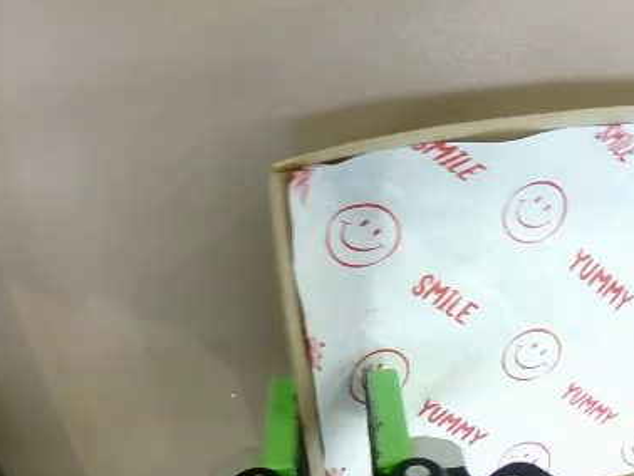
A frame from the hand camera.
pixel 455,227 camera depth	14.8cm.
depth to pixel 280,158	14.4cm.
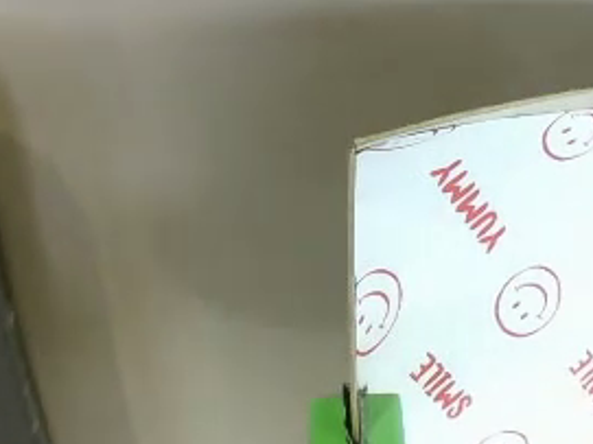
pixel 314,197 camera depth	22.3cm.
depth to pixel 169,289	23.2cm.
